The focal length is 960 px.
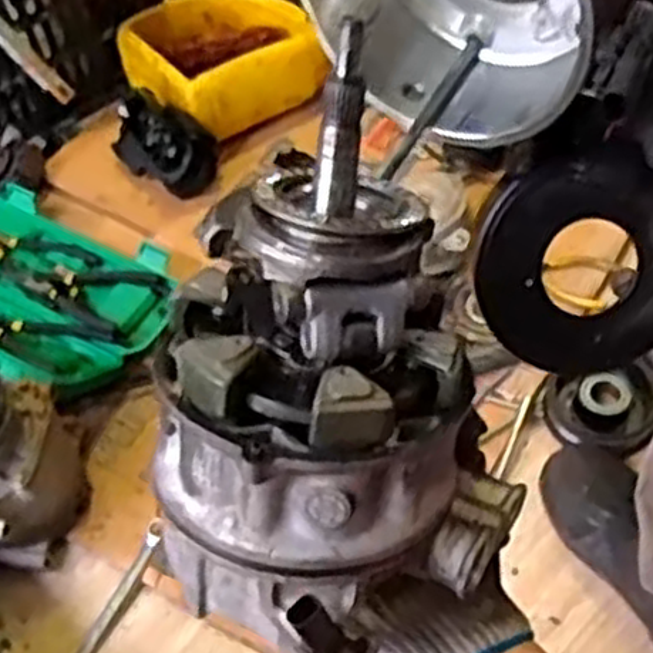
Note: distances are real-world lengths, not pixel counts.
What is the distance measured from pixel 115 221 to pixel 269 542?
2.846 feet

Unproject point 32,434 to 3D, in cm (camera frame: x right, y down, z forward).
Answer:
(-24.6, 9.3, 82.4)

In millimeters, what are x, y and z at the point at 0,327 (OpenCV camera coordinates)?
(-320, 5, 987)

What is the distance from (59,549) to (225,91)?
21.60 inches

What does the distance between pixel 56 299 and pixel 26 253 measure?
8.8 cm

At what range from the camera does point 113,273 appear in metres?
1.044

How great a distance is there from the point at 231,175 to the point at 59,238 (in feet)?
0.735

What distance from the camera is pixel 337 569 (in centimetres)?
32.3

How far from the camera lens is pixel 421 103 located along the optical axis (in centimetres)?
39.4

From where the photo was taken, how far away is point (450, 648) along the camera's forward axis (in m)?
0.380

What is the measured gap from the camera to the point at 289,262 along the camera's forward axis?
29.5 centimetres

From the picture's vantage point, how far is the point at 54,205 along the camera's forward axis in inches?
45.54

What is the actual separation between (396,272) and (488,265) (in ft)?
0.332

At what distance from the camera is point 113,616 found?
0.836 meters

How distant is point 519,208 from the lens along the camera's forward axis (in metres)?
0.394

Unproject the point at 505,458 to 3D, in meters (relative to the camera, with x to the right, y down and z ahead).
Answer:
(0.181, 0.134, 0.944)

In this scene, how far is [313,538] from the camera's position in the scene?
0.318 m
